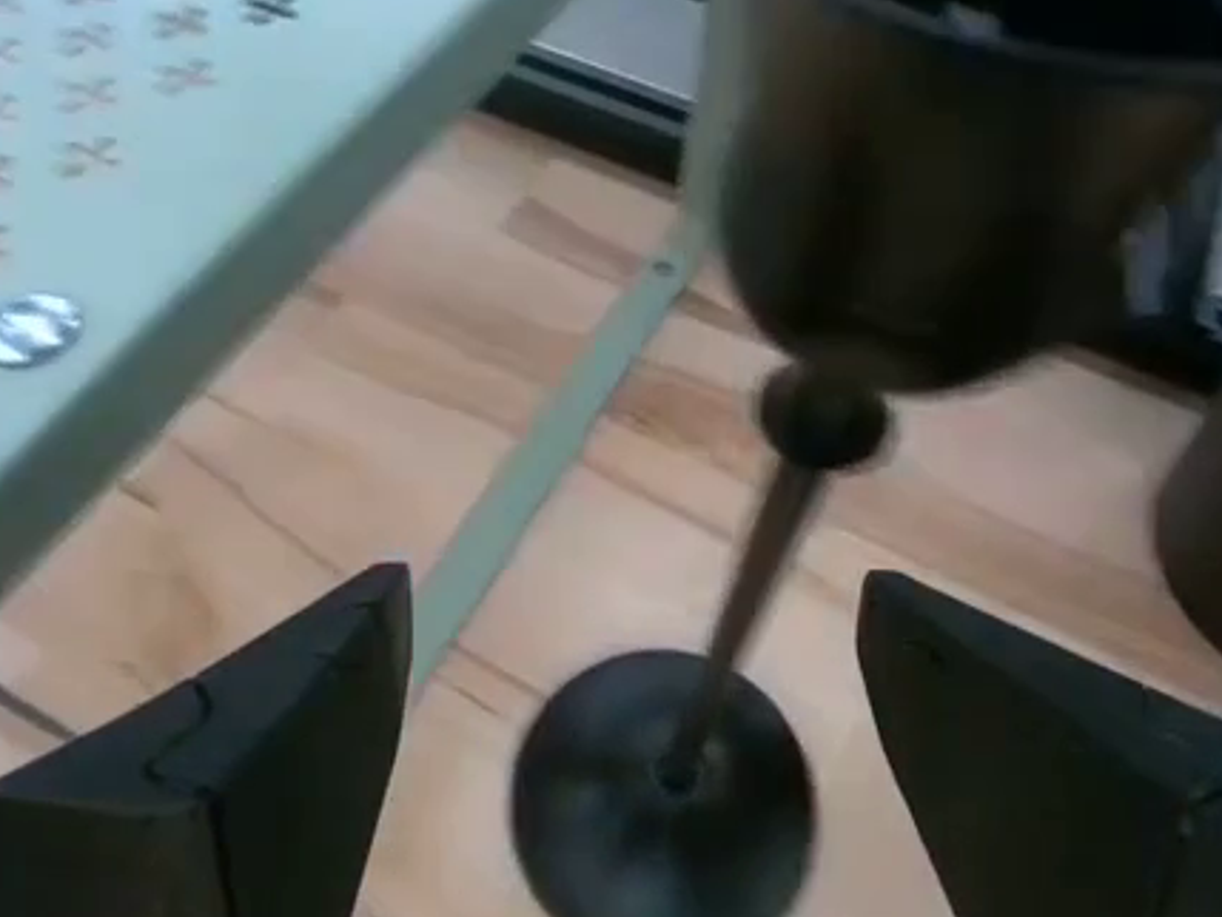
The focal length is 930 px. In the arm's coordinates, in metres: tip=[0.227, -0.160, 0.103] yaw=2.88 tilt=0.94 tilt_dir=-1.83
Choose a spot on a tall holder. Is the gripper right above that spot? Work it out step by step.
Tall holder: at (659, 795)
Going straight down, the gripper lands at: (601, 814)
Error right in the picture ≈ 0.013 m
Error up in the picture ≈ 0.003 m
Picture right, in the arm's axes = (cos(yaw), sin(yaw)) = (cos(2.88), sin(2.88)) = (-0.966, 0.259)
Picture up, in the arm's axes = (-sin(yaw), cos(yaw)) = (-0.259, -0.966)
Move = error right × picture right + error up × picture up = 0.013 × (-0.966, 0.259) + 0.003 × (-0.259, -0.966) = (-0.013, 0.000) m
Target = tip + move = (0.227, -0.160) + (-0.013, 0.000) = (0.214, -0.160) m
Length of the move = √((-0.013)² + 0.000²) = 0.013 m
Lined up (within 0.02 m)? 0.013 < 0.02, so yes
